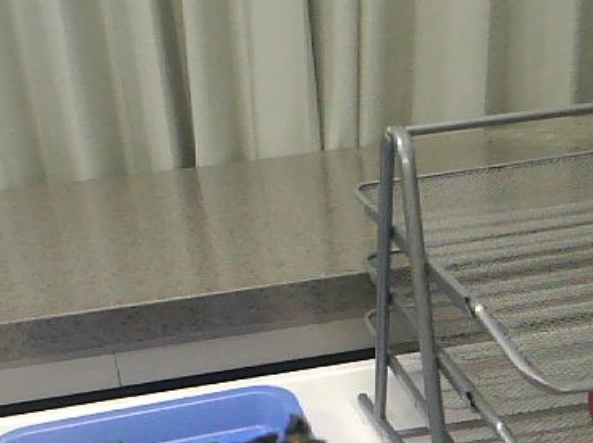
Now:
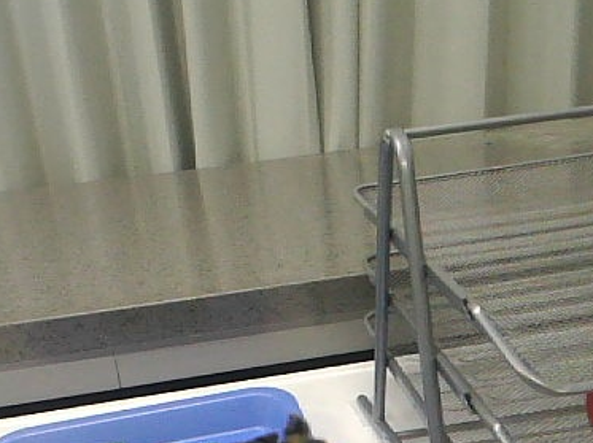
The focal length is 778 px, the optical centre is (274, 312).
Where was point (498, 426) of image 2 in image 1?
[500, 424]
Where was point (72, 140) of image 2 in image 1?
[72, 138]
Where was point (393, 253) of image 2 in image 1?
[394, 251]
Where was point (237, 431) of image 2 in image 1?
[238, 429]
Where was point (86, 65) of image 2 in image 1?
[86, 63]
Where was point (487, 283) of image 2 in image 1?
[488, 281]
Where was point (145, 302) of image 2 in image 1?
[145, 300]
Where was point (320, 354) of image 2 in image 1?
[321, 353]
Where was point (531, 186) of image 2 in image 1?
[533, 184]
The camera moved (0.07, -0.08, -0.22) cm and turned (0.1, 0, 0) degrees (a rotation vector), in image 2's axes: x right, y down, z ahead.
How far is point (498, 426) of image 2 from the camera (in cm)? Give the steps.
In image 1: (500, 424)
Lens distortion: small
With the camera's turn undone = (500, 424) rotated by (-0.1, 0, 0) degrees = (500, 425)
Disparity in x = 500 - 498 = 2 px, too small to triangulate
Depth: about 40.8 cm
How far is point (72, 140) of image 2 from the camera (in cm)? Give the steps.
In image 1: (72, 138)
Lens distortion: small
With the camera's turn undone = (72, 138) rotated by (-0.1, 0, 0) degrees = (72, 139)
Disparity in y = 139 - 140 = -1 px, too small to triangulate
Depth: about 123.4 cm
